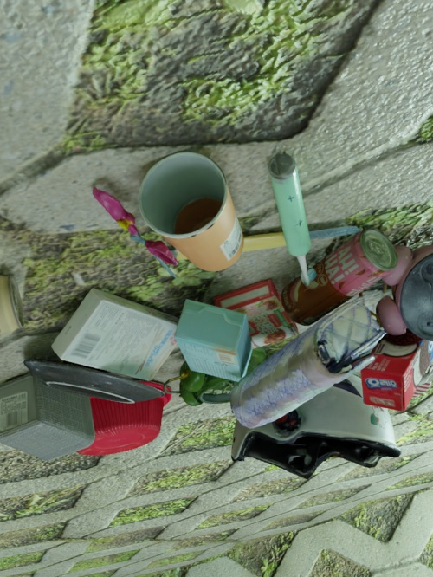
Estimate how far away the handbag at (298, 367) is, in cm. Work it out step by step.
Edges: (230, 404), (383, 296)
True size: about 22.7 cm
Size in pixels = sqrt((383 - 230)^2 + (404 - 296)^2) = 187 px
Focal length: about 790 px
Depth = focal length * true size / size in pixels = 790 * 22.7 / 187 = 95.9 cm
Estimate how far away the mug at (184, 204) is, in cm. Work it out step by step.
Edges: (196, 153), (196, 267)
True size: about 10.5 cm
Size in pixels = 267 - 153 = 114 px
Depth = focal length * true size / size in pixels = 790 * 10.5 / 114 = 72.8 cm
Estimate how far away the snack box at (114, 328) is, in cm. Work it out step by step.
Edges: (68, 320), (169, 356)
True size: about 12.5 cm
Size in pixels = sqrt((169 - 68)^2 + (356 - 320)^2) = 107 px
Depth = focal length * true size / size in pixels = 790 * 12.5 / 107 = 92.3 cm
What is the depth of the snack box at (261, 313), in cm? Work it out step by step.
Edges: (241, 287), (272, 344)
True size: about 8.3 cm
Size in pixels = sqrt((272 - 241)^2 + (344 - 287)^2) = 65 px
Depth = focal length * true size / size in pixels = 790 * 8.3 / 65 = 100.9 cm
